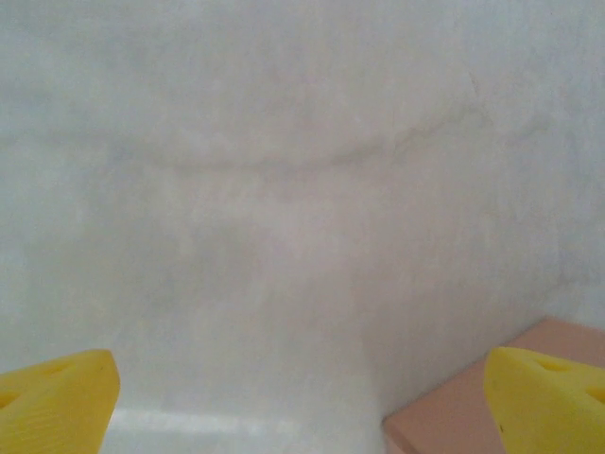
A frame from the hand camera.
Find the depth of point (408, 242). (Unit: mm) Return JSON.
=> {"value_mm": 200}
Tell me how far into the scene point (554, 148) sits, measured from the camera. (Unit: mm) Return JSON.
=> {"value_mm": 244}
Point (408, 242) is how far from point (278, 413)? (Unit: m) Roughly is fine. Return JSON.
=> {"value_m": 0.11}
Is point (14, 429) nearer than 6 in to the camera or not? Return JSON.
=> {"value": true}
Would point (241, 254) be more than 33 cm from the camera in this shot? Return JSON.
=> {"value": false}
